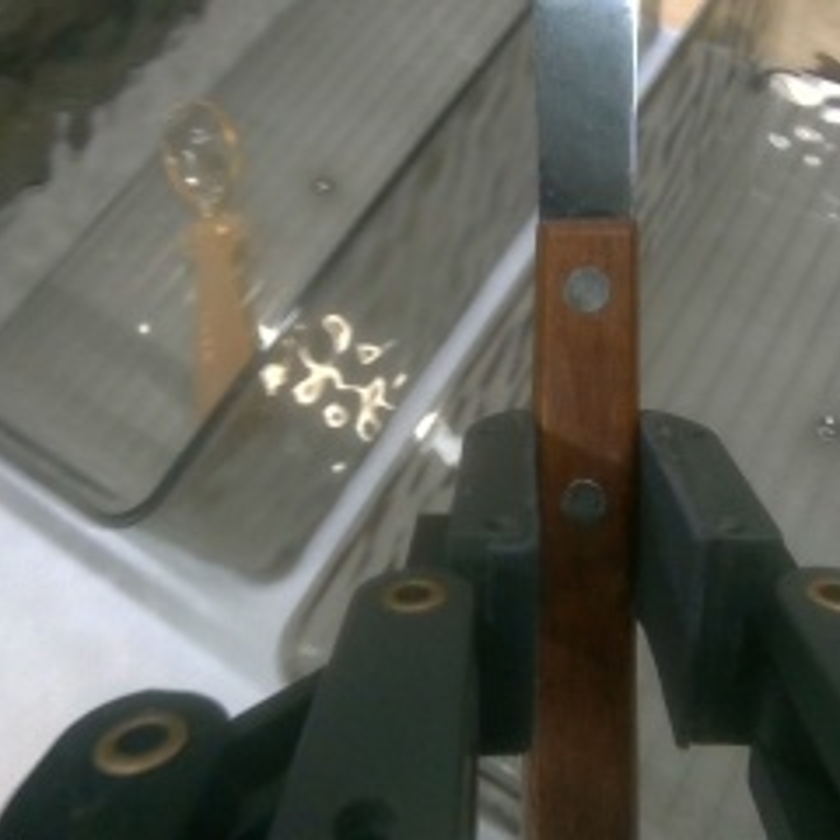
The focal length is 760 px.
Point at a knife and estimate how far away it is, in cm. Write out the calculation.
Pixel: (582, 754)
Endpoints: (537, 420), (635, 420)
Apparent size = 635 − 537 = 98 px
True size ≈ 1.1 cm
Distance from the camera = focal length × true size ÷ apparent size = 760 × 1.1 ÷ 98 = 8.5 cm
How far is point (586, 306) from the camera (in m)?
0.084
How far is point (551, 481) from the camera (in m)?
0.085
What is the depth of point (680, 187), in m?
0.258
